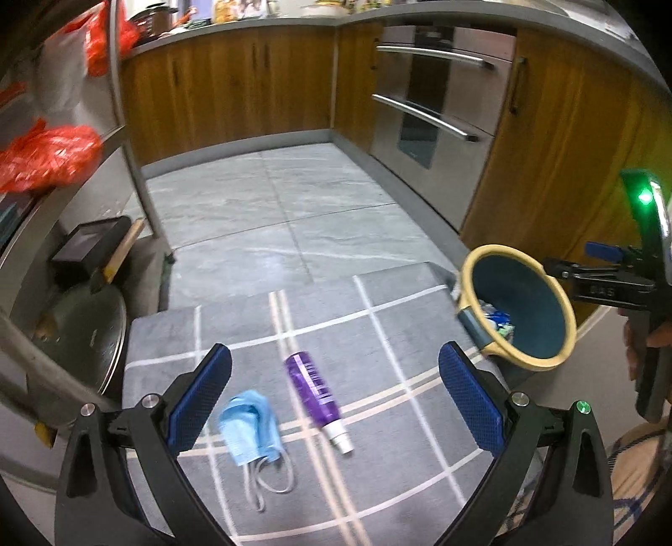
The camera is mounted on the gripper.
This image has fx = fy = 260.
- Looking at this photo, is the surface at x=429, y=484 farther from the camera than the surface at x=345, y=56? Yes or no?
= No.
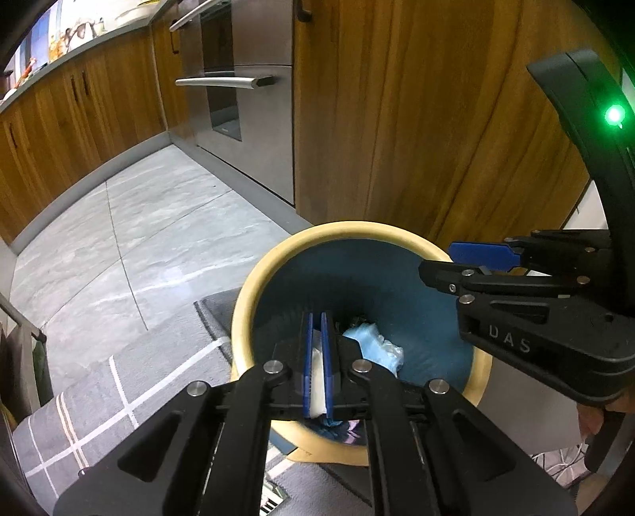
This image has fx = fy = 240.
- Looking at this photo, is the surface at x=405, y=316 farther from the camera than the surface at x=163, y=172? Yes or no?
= No.
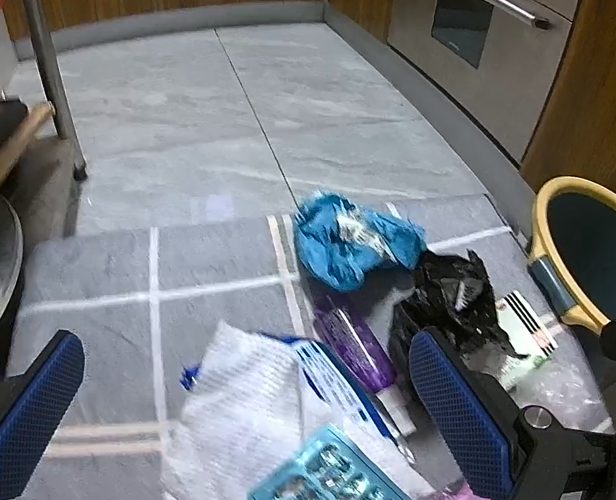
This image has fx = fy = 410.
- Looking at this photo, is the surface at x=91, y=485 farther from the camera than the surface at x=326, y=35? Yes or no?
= No.
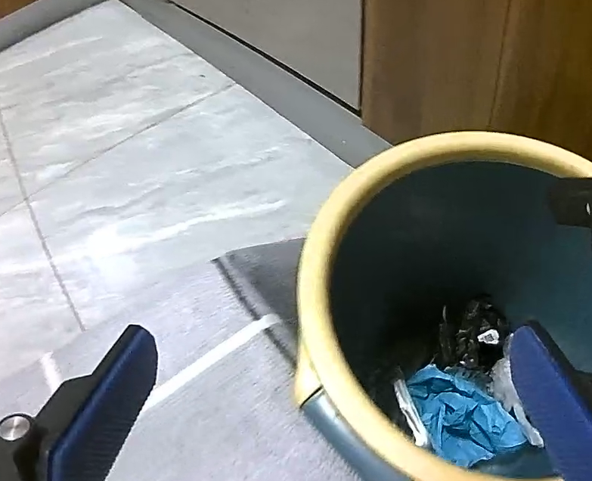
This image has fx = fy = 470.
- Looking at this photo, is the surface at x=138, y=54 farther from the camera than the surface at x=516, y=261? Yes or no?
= Yes.
